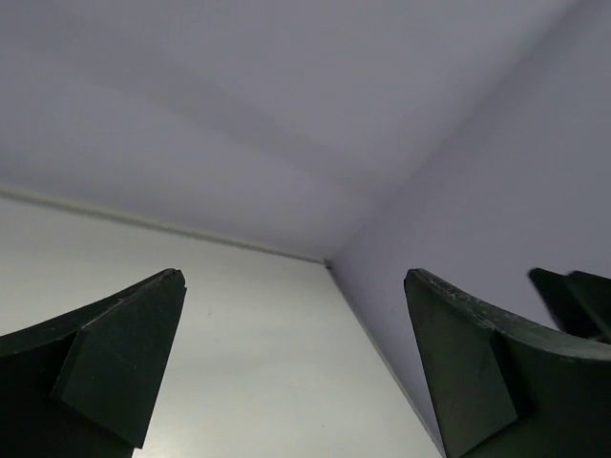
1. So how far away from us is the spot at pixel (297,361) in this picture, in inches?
27.5 in
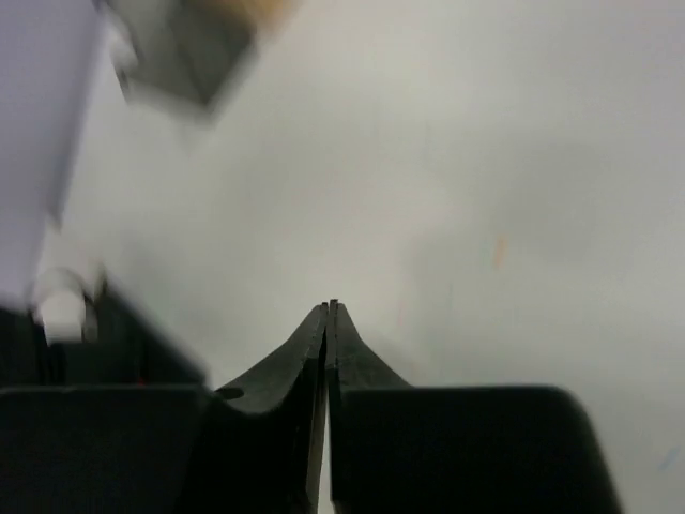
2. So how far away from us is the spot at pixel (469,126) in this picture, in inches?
7.8 in
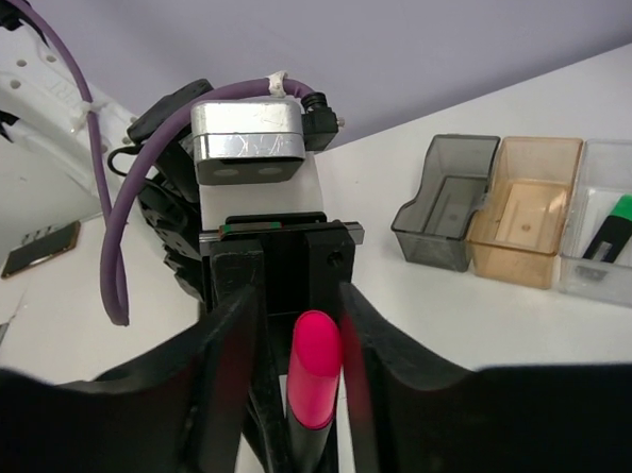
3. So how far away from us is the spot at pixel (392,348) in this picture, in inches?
3.4 in
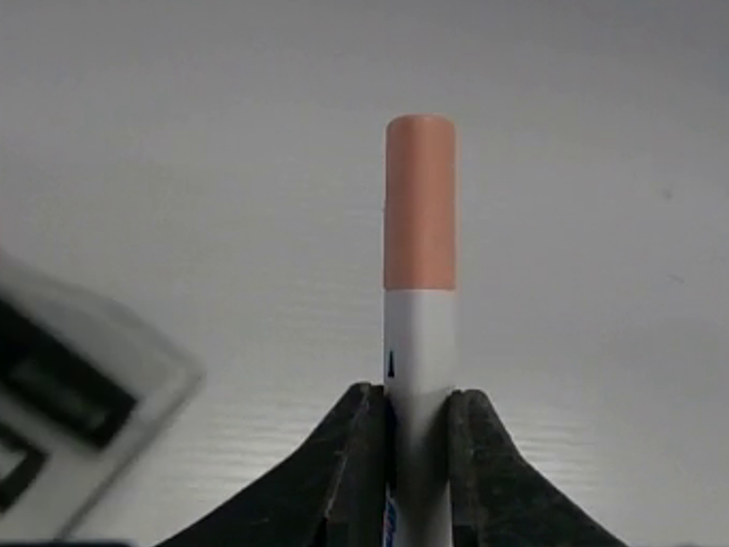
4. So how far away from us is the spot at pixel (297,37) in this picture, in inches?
16.2 in
